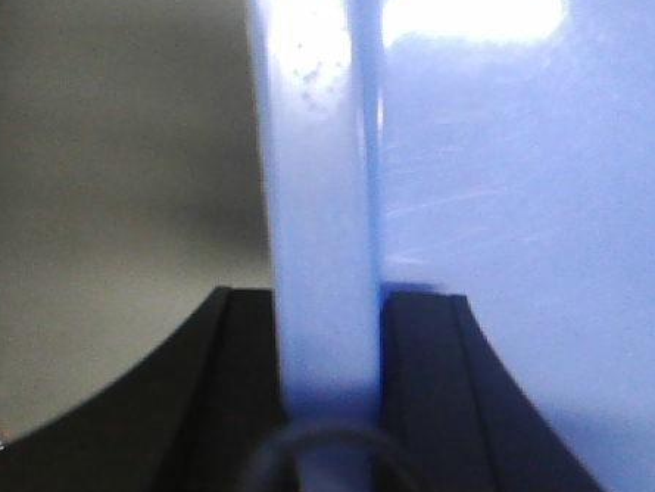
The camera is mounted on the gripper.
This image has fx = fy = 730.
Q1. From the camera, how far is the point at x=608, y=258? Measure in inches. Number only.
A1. 5.7

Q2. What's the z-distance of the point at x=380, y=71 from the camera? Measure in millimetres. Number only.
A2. 126

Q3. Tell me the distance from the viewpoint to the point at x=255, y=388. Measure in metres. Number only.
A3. 0.091

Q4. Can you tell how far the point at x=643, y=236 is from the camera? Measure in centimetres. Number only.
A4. 14.2

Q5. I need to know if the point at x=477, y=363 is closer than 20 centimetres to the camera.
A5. Yes.

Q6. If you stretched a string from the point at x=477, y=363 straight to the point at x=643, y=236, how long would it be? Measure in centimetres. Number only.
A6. 6.4

